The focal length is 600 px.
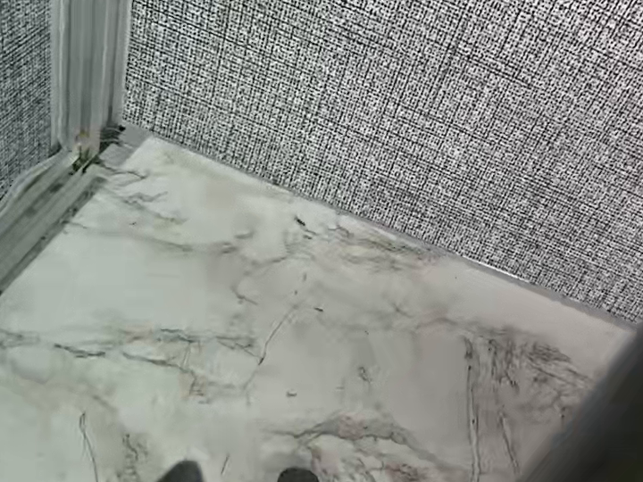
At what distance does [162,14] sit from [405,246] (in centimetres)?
28.9

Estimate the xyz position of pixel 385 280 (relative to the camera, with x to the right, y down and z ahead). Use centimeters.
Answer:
(6.1, 3.2, 54.2)

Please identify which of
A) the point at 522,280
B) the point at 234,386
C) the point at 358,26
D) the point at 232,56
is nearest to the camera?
the point at 234,386

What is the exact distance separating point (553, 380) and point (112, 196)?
1.305 feet

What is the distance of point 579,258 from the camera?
58.2cm

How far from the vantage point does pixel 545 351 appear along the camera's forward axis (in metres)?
0.535

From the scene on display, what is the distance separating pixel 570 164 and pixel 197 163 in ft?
1.126

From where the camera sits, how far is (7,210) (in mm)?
549

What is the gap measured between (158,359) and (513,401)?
272 mm

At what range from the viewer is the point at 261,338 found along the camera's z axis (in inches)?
18.94

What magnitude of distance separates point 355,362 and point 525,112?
0.247m

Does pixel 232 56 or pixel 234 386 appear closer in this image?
pixel 234 386

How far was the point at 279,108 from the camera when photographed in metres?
0.567

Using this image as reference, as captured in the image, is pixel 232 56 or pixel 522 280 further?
pixel 522 280

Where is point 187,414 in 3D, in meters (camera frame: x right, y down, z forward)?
(-0.079, 0.102, 0.436)

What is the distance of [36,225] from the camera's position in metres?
0.520

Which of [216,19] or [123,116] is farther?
[123,116]

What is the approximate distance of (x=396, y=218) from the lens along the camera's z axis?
1.991 ft

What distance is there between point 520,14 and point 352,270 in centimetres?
25.2

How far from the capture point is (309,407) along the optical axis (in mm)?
455

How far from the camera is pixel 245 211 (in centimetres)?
55.3

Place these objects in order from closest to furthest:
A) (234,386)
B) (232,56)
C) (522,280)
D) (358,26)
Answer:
(234,386), (358,26), (232,56), (522,280)

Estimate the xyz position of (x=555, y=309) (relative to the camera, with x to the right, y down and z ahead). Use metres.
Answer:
(0.231, 0.064, 0.570)
